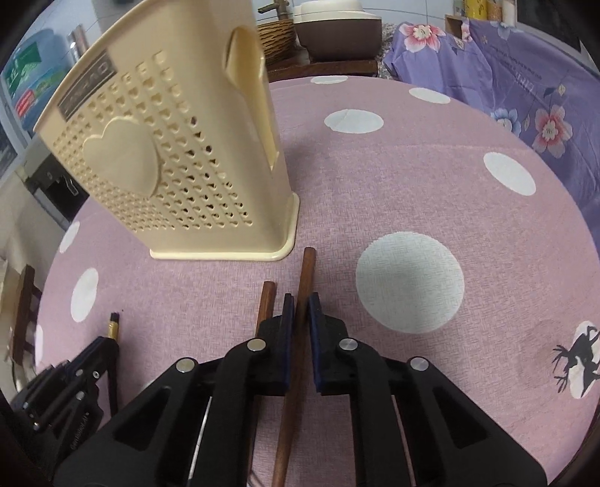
What's the depth of the spot at pixel (344, 380) in this frame?

about 0.064 meters

Depth check: which is nearer the camera, the spot at pixel (304, 220) or the spot at pixel (119, 151)?

the spot at pixel (119, 151)

With the spot at pixel (267, 357) as zero, what's the depth of the spot at pixel (292, 248)?

about 0.078 meters

Work out how far the spot at pixel (300, 43) is from the camera's viewpoint.

about 0.452 meters

Is the spot at pixel (216, 263) more than 0.3 meters from where the picture was taken? Write 1 for yes and 0 for no.

0

How far is the spot at pixel (300, 43) to the spot at pixel (292, 248)?

about 0.619 meters

